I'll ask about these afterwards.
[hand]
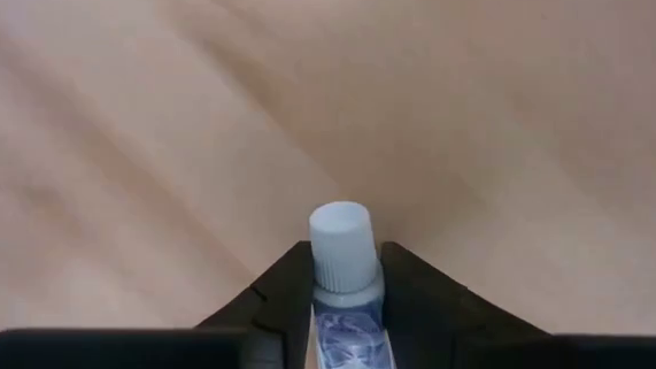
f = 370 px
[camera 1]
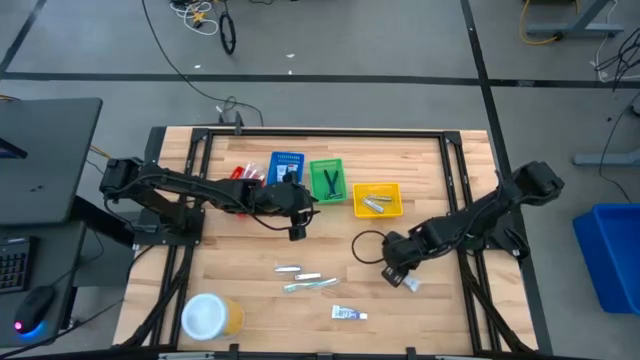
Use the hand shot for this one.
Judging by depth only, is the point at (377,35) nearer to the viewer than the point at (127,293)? Yes.
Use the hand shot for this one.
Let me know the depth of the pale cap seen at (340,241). 0.092 meters.
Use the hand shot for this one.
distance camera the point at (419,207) 0.107 meters.
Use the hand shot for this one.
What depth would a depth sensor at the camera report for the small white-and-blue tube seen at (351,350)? 0.100 meters.
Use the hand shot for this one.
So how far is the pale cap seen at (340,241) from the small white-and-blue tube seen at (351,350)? 0.032 meters.
